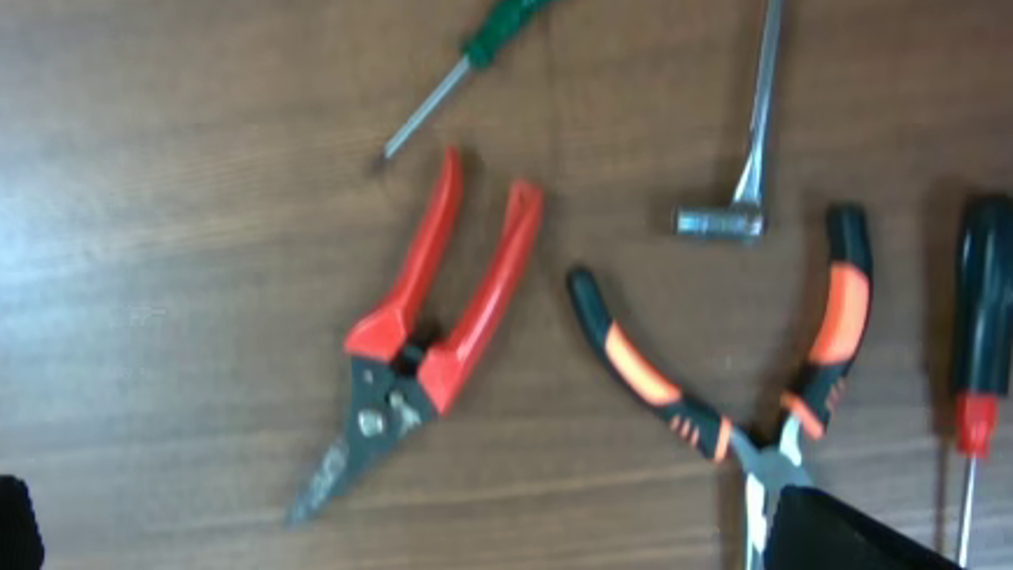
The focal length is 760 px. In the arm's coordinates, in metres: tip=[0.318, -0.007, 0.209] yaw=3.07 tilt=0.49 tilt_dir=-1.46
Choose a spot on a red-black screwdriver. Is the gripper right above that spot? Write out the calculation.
Red-black screwdriver: pixel (995, 219)
Where the gripper would land: (453, 355)
Gap right in the picture ≈ 0.202 m
Gap up in the picture ≈ 0.055 m
Picture right, in the arm's axes = (cos(yaw), sin(yaw)) = (cos(3.07), sin(3.07)) = (-0.997, 0.072)
Picture up, in the arm's axes = (-sin(yaw), cos(yaw)) = (-0.072, -0.997)
Move = gap right * picture right + gap up * picture up = 0.202 * (-0.997, 0.072) + 0.055 * (-0.072, -0.997) = (-0.205, -0.040) m
New position = tip + move = (0.318, -0.007) + (-0.205, -0.040) = (0.113, -0.047) m
Length of the move = sqrt((-0.205)^2 + (-0.040)^2) = 0.209 m
Lined up (within 0.02 m)? 0.209 >= 0.02, so no
